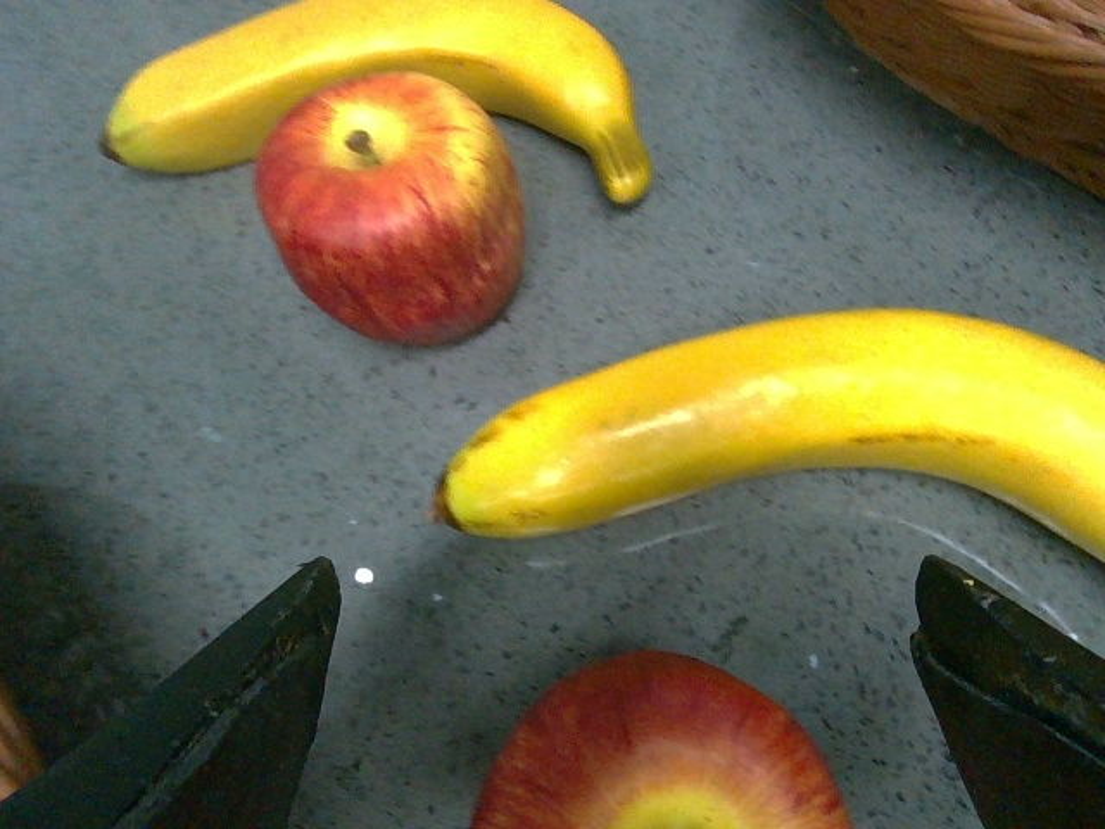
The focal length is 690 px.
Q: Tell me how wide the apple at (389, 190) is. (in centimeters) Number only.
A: 6.5
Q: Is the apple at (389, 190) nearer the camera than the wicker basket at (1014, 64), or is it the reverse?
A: apple
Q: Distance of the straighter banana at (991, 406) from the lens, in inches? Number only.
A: 6.3
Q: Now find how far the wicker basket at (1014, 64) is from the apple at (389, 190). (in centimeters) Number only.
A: 17.8
